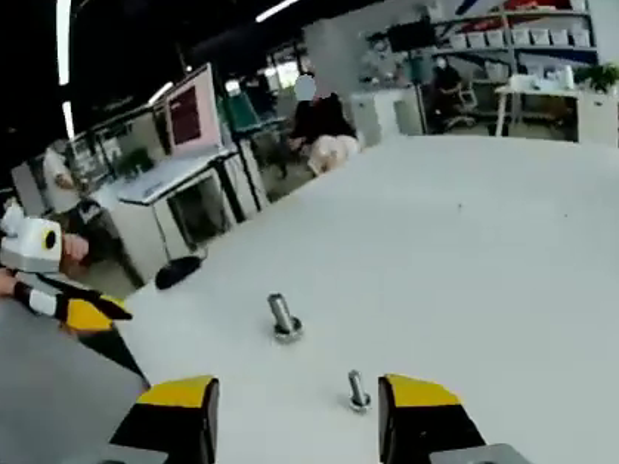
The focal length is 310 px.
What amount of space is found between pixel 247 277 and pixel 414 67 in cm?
434.2

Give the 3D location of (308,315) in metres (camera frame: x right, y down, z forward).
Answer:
(-0.001, 0.114, 0.418)

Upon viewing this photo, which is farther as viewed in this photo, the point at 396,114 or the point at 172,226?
the point at 396,114

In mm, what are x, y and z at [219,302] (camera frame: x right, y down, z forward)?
(-152, 119, 505)

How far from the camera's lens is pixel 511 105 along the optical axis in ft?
8.04

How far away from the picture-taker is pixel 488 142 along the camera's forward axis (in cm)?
83.9

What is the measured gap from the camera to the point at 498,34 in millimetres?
3267

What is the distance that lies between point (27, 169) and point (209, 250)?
4.88 metres

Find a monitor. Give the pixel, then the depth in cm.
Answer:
(192,110), 83.0 cm

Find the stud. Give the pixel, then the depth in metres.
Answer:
(284,318), 0.374 metres

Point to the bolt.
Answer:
(358, 392)

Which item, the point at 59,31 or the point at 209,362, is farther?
the point at 59,31

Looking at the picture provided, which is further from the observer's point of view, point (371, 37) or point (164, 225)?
point (371, 37)

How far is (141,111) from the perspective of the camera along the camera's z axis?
158.01 inches

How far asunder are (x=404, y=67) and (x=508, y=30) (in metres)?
1.85

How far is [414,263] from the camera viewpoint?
0.45 metres

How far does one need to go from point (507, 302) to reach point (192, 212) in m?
2.38

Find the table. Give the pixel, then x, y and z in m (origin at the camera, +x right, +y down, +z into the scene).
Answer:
(503, 257), at (0.285, 0.035, 0.395)

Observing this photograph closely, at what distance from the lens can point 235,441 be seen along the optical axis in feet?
0.87

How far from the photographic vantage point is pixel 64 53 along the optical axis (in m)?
2.35

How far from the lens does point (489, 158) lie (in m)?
0.72
